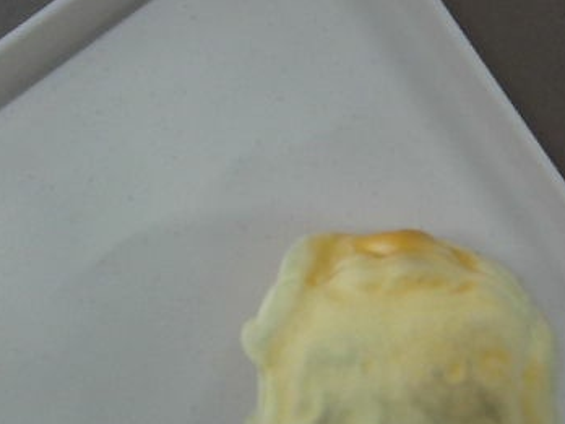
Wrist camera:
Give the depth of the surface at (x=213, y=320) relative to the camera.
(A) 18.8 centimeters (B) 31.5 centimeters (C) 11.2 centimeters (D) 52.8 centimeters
A
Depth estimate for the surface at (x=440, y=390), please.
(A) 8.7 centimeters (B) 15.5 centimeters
B
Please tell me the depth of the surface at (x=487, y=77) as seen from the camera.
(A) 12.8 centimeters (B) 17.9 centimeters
B
